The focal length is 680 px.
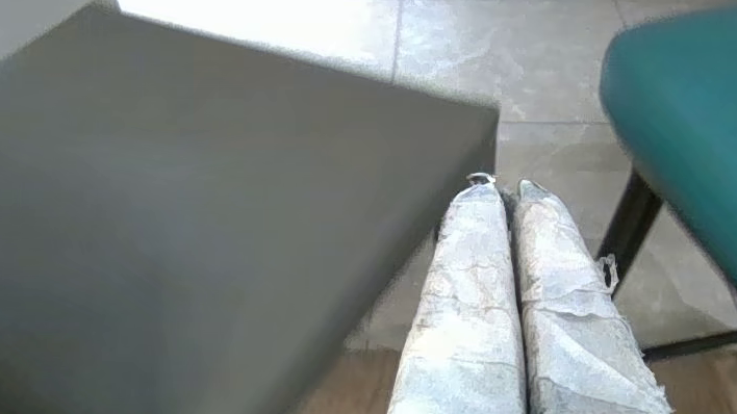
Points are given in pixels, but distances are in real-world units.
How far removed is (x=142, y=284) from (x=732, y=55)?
1.400 feet

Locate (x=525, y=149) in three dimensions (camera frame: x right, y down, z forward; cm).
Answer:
(32.6, -11.9, 139.2)

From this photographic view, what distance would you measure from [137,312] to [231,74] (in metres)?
0.243

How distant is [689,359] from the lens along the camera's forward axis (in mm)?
979

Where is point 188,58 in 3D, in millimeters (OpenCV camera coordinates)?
(-144, -120, 579)

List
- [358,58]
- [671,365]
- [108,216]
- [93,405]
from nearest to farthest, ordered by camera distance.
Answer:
[93,405], [108,216], [671,365], [358,58]

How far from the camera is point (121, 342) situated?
0.361 metres

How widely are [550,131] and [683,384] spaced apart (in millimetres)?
645

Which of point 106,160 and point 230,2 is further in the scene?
point 230,2

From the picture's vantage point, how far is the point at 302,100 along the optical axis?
1.721 ft

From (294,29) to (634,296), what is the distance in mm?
1146

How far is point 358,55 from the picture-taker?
171.5cm

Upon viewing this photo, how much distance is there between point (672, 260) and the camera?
1129 millimetres

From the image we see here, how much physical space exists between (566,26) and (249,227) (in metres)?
1.541

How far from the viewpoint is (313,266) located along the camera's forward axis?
0.397m

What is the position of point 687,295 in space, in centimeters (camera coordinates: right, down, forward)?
(52.8, 14.7, 106.8)

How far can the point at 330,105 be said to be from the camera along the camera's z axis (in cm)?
51.8

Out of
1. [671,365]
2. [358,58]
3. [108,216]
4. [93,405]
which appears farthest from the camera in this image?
[358,58]

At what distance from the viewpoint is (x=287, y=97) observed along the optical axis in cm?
53.0

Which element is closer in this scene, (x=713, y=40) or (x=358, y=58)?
(x=713, y=40)

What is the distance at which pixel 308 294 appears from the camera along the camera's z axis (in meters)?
0.382

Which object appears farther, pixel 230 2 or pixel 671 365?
pixel 230 2

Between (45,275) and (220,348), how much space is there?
0.391 ft
